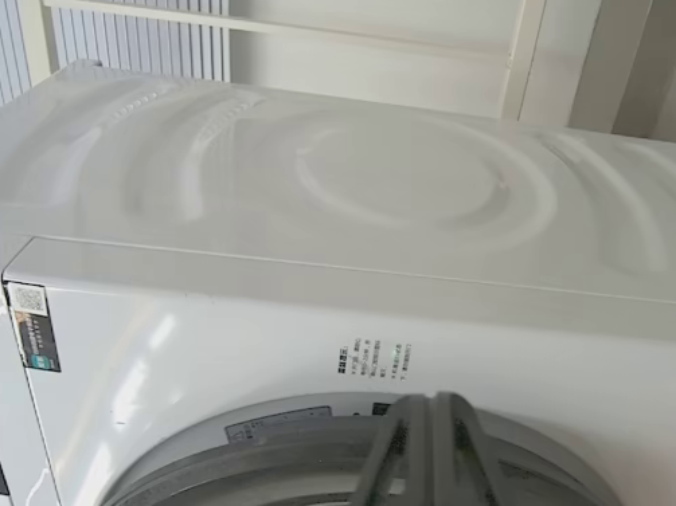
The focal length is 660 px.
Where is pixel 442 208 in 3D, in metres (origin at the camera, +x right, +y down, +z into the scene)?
(0.087, -0.036, 0.544)

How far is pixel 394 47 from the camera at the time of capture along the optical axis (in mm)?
1229

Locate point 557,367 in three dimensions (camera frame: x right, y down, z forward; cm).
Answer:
(14.4, 7.5, 41.7)

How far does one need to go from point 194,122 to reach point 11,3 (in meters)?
0.816

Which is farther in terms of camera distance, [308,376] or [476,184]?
[476,184]

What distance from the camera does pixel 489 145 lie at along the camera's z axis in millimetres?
687

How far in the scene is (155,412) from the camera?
0.467 m

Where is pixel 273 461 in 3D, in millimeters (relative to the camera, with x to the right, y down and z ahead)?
(-40, 131, 413)

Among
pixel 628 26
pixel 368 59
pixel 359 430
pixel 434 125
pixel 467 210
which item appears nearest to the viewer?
pixel 359 430

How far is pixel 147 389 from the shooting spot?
458 millimetres

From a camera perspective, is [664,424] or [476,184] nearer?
[664,424]

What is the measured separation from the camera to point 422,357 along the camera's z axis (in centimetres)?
42.4

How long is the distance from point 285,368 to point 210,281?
0.245ft

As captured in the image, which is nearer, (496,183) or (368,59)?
(496,183)

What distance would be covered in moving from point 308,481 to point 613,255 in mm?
282

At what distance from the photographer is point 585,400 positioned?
42.9cm

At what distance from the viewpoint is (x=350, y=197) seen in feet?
1.802

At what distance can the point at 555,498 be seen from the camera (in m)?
0.424

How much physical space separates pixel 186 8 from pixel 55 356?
0.945m

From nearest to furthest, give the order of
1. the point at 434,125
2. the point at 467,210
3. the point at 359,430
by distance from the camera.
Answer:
the point at 359,430, the point at 467,210, the point at 434,125

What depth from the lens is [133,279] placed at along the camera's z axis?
430mm

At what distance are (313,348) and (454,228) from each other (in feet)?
0.523

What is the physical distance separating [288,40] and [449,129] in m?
0.635
